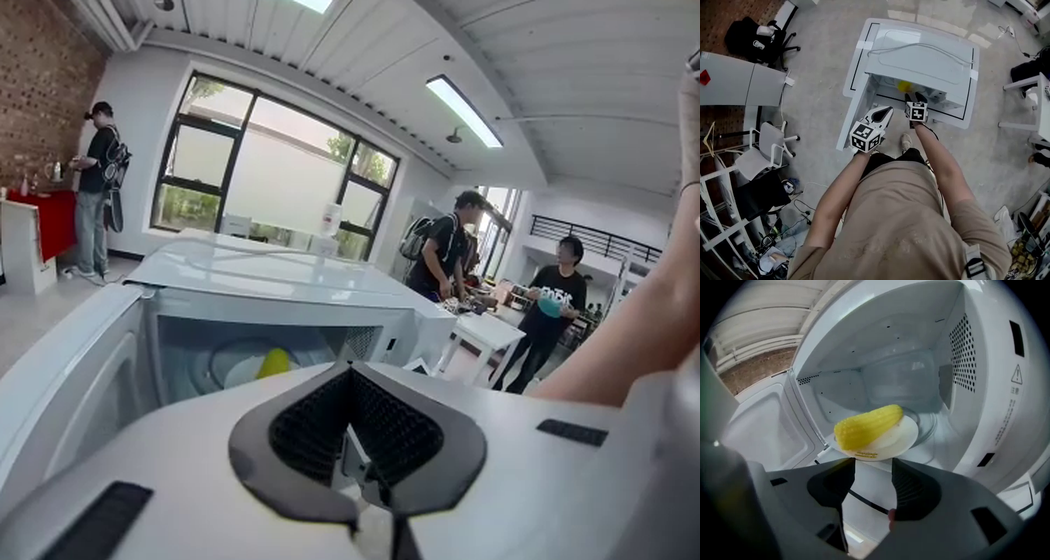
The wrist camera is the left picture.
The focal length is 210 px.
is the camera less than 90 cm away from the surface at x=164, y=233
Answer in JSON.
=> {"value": false}
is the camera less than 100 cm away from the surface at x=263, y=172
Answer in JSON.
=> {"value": false}
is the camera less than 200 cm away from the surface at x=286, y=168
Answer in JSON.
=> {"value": false}
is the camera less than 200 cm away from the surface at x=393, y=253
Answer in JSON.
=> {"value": false}
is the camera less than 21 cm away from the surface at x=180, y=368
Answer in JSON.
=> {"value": false}
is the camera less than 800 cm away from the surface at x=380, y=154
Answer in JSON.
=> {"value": true}
